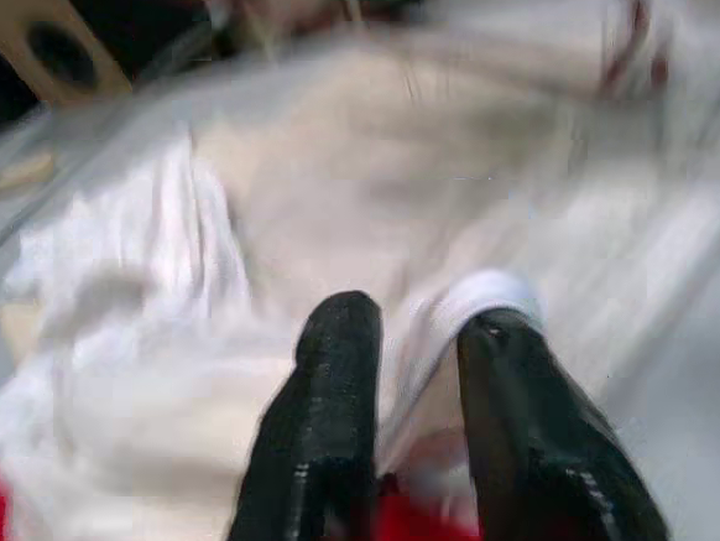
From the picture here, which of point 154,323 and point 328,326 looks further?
point 154,323

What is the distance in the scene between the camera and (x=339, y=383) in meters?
0.07

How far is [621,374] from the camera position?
0.675ft

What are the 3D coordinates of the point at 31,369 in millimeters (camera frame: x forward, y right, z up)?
(267, -173, -52)

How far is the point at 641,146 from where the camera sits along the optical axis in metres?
0.27

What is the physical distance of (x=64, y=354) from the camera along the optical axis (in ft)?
0.88

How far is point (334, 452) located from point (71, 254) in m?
0.47

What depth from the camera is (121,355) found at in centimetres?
22.7

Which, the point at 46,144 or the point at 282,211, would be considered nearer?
the point at 282,211

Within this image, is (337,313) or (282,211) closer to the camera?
(337,313)

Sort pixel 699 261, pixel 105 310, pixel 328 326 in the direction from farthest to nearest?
pixel 105 310 > pixel 699 261 > pixel 328 326

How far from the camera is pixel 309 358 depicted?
7.4cm

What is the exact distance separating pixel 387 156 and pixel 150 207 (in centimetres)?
19.8

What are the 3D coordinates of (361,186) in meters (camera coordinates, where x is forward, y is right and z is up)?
(0.341, 0.001, 0.056)

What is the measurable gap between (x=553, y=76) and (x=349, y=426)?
32.3 cm

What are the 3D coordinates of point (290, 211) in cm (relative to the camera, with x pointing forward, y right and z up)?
(34.1, -4.7, 4.0)

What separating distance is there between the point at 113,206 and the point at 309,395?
1.547 ft

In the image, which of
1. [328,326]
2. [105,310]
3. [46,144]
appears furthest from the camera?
[46,144]

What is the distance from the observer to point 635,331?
21.6 centimetres

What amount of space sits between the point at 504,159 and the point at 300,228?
0.14m

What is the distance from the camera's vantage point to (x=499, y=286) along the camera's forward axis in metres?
0.09

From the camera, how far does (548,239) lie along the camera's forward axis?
0.872ft

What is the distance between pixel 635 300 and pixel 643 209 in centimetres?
6.0
